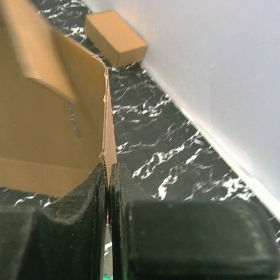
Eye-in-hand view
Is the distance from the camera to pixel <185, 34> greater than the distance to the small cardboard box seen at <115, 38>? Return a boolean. False
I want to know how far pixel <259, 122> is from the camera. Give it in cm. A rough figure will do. Its depth is about 47 centimetres.
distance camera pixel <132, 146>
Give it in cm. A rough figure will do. The depth is 50 centimetres.
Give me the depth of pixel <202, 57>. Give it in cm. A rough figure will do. It's 51 centimetres away.
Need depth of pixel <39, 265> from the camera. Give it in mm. That's 35 millimetres.
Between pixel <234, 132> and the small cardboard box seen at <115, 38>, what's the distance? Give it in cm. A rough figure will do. Somewhere around 39 centimetres.
